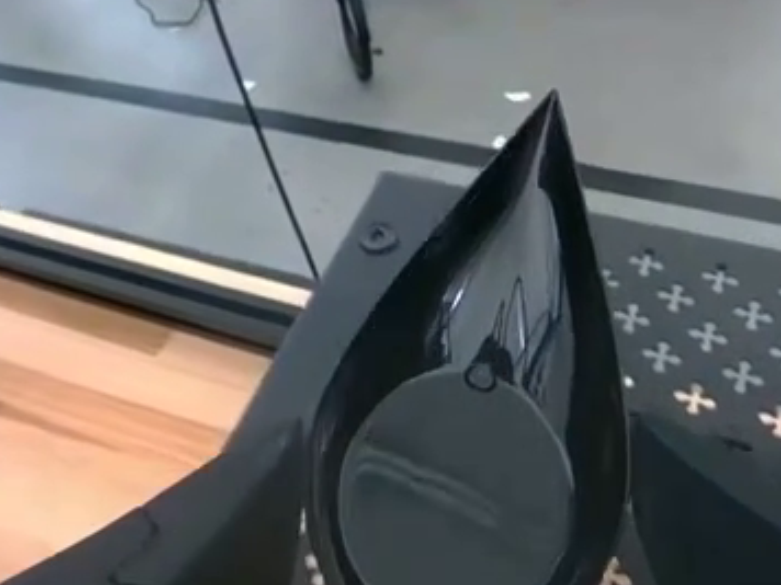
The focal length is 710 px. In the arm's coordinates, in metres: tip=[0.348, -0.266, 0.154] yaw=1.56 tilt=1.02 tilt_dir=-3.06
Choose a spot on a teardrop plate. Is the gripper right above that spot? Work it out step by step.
Teardrop plate: at (466, 419)
Spot straight below the gripper: (473, 444)
Offset right in the image ≈ 0.000 m
Offset up in the image ≈ 0.002 m
Image right, in the arm's axes = (cos(yaw), sin(yaw)) = (cos(1.56), sin(1.56)) = (0.011, 1.000)
Image up, in the arm's axes = (-sin(yaw), cos(yaw)) = (-1.000, 0.011)
Move = offset right * image right + offset up * image up = 0.000 * (0.011, 1.000) + 0.002 * (-1.000, 0.011) = (-0.002, 0.000) m
Target = tip + move = (0.348, -0.266) + (-0.002, 0.000) = (0.346, -0.266) m
Distance to move = sqrt((-0.002)^2 + 0.000^2) = 0.002 m
Lined up (within 0.02 m)? 0.002 < 0.02, so yes
